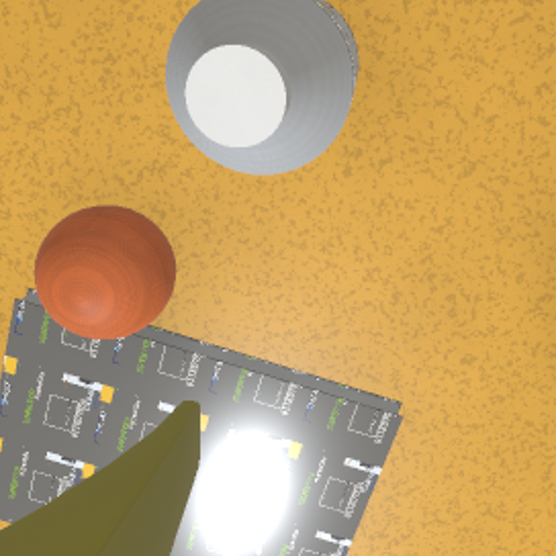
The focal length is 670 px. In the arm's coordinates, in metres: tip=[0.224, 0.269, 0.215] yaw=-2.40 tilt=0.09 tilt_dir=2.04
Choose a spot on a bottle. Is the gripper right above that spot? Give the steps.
Bottle: pixel (254, 82)
Spot straight below the gripper: (375, 146)
Error right in the image ≈ -0.039 m
Error up in the image ≈ 0.044 m
Image right, in the arm's axes = (cos(yaw), sin(yaw)) = (cos(-2.40), sin(-2.40)) = (-0.737, -0.675)
Image up, in the arm's axes = (-sin(yaw), cos(yaw)) = (0.675, -0.737)
Move = error right · image right + error up · image up = -0.039 · (-0.737, -0.675) + 0.044 · (0.675, -0.737) = (0.058, -0.006) m
New position = tip + move = (0.224, 0.269) + (0.058, -0.006) = (0.282, 0.263) m
Distance to move = √(0.058² + (-0.006)²) = 0.058 m
Lined up (within 0.02 m)? 0.058 ≥ 0.02, so no
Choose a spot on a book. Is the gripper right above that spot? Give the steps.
Book: pixel (256, 446)
Spot straight below the gripper: (375, 146)
Error right in the image ≈ -0.058 m
Error up in the image ≈ -0.175 m
Image right, in the arm's axes = (cos(yaw), sin(yaw)) = (cos(-2.40), sin(-2.40)) = (-0.737, -0.675)
Image up, in the arm's axes = (-sin(yaw), cos(yaw)) = (0.675, -0.737)
Move = error right · image right + error up · image up = -0.058 · (-0.737, -0.675) + (-0.175) · (0.675, -0.737) = (-0.075, 0.168) m
New position = tip + move = (0.224, 0.269) + (-0.075, 0.168) = (0.149, 0.437) m
Distance to move = √((-0.075)² + 0.168²) = 0.184 m
Lined up (within 0.02 m)? 0.184 ≥ 0.02, so no
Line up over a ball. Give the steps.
Ball: pixel (105, 272)
Spot straight below the gripper: (375, 146)
Error right in the image ≈ -0.119 m
Error up in the image ≈ -0.052 m
Image right, in the arm's axes = (cos(yaw), sin(yaw)) = (cos(-2.40), sin(-2.40)) = (-0.737, -0.675)
Image up, in the arm's axes = (-sin(yaw), cos(yaw)) = (0.675, -0.737)
Move = error right · image right + error up · image up = -0.119 · (-0.737, -0.675) + (-0.052) · (0.675, -0.737) = (0.053, 0.119) m
New position = tip + move = (0.224, 0.269) + (0.053, 0.119) = (0.277, 0.388) m
Distance to move = √(0.053² + 0.119²) = 0.130 m
Lined up before moving (within 0.02 m)? 0.130 ≥ 0.02, so no
